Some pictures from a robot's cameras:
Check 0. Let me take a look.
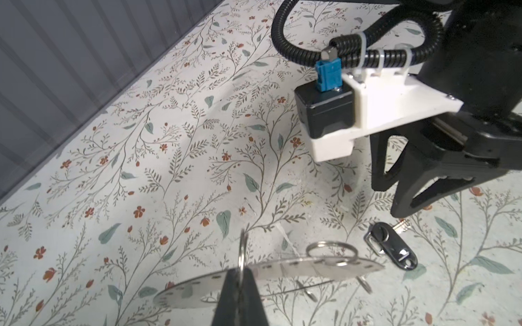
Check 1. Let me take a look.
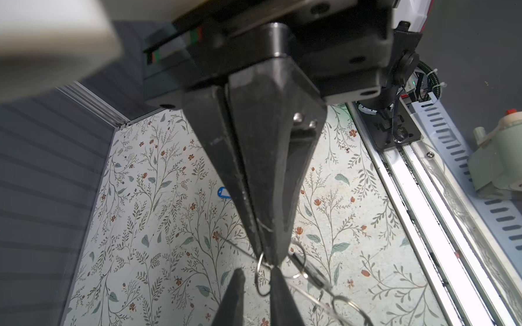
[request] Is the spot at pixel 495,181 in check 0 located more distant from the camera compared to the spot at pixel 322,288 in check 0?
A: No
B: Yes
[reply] B
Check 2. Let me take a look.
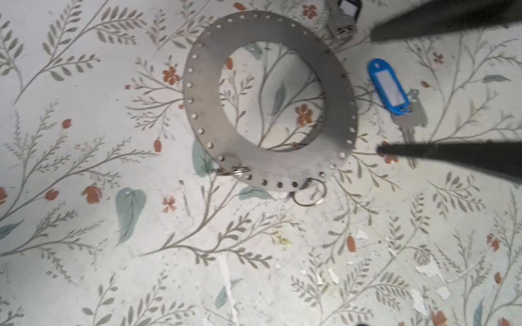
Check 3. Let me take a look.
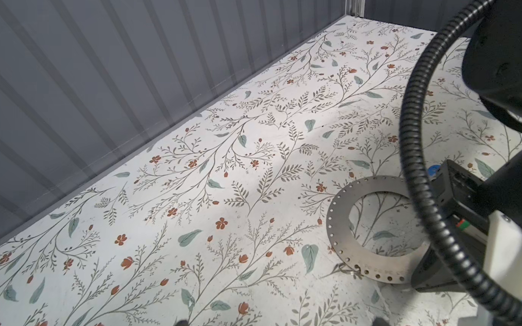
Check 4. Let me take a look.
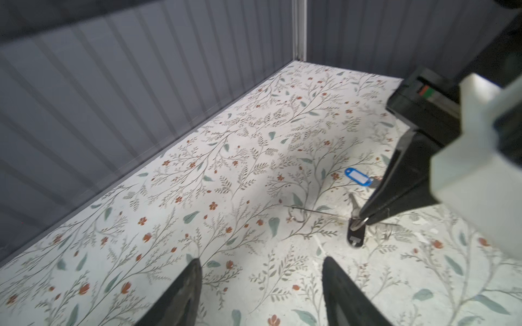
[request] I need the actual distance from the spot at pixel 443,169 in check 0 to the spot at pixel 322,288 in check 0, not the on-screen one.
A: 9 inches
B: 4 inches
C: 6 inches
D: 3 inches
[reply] C
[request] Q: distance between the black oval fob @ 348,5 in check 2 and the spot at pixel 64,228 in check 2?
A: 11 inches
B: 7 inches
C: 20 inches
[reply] A
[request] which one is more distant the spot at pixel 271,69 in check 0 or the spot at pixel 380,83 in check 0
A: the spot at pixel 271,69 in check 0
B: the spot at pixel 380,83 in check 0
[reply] A
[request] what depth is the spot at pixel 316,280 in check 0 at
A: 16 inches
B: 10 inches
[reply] B
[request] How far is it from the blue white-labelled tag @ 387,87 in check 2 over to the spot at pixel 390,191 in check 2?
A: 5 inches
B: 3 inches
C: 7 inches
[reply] B
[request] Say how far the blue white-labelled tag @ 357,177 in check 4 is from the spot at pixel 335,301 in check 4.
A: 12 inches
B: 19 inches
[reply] A
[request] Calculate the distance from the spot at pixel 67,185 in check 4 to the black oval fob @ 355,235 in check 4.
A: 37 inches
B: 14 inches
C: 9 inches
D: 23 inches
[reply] D
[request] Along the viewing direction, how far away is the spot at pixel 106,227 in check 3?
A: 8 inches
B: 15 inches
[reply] B
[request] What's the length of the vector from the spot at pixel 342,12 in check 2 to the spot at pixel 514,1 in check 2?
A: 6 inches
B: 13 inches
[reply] A
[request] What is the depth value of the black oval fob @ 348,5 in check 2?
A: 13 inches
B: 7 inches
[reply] A
